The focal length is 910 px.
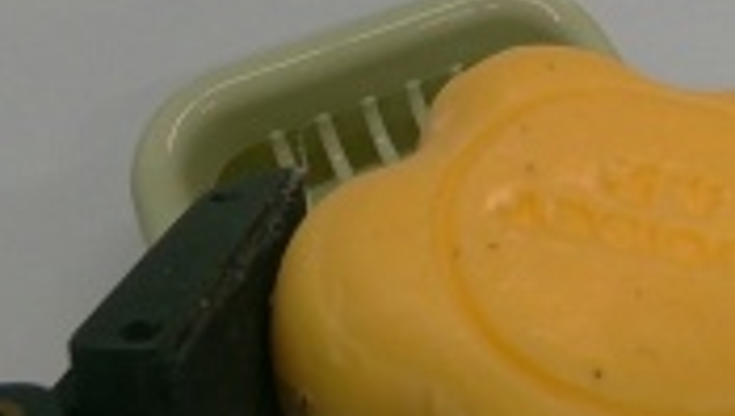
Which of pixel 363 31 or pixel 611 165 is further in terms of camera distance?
pixel 363 31

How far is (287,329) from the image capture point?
0.079 metres

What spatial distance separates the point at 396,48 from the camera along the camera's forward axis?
0.160 m

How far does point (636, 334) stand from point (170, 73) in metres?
0.147

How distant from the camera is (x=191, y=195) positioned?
150mm

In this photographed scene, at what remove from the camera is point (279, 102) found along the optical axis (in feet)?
0.522

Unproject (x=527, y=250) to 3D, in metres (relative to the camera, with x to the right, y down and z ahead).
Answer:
(0.013, 0.003, 0.073)

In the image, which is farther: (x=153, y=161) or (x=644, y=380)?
(x=153, y=161)

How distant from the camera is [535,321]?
2.73 inches

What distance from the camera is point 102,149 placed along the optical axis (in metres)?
0.189

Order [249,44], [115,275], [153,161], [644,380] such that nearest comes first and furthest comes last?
1. [644,380]
2. [153,161]
3. [115,275]
4. [249,44]

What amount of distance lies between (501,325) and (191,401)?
0.024 m

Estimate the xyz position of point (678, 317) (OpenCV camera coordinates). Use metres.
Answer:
(0.024, 0.009, 0.068)

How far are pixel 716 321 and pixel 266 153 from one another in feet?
0.355

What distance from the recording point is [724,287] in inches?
2.73

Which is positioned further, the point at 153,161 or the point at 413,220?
the point at 153,161

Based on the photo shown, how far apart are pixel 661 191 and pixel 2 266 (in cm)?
13.9

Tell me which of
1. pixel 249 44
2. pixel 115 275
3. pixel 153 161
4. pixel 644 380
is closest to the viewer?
pixel 644 380

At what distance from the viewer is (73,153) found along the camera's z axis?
189 mm

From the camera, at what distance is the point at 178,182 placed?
150mm

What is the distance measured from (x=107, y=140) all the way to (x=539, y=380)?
0.463ft

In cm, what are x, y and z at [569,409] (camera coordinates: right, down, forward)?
(1.5, 1.5, 6.5)
